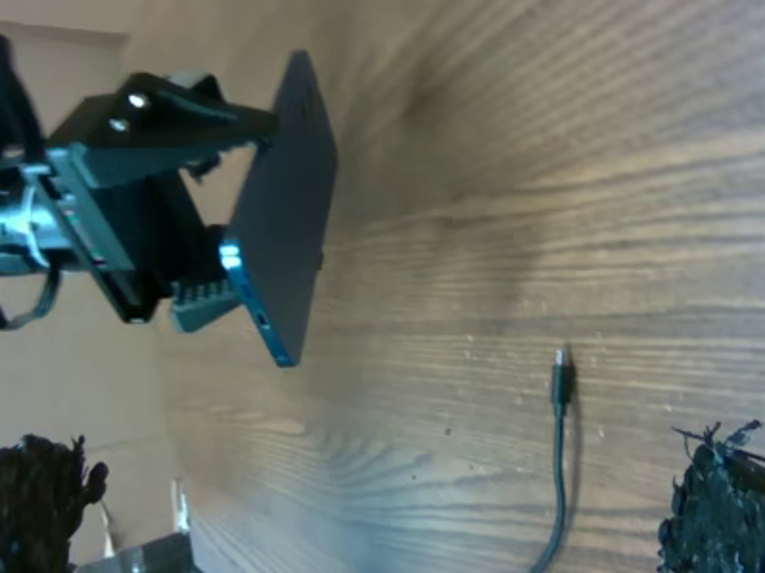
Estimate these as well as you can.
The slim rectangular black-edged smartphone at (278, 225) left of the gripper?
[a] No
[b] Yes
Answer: [b]
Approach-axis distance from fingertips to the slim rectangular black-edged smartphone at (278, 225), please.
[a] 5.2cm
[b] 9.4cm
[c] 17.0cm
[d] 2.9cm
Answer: [c]
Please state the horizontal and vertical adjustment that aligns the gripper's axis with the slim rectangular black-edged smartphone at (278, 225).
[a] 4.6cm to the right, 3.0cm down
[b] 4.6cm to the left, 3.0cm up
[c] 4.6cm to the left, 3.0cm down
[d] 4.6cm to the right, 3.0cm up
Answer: [c]
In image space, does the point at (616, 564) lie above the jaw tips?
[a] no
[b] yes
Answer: [a]
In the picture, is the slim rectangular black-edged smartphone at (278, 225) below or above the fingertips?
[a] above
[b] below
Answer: [a]
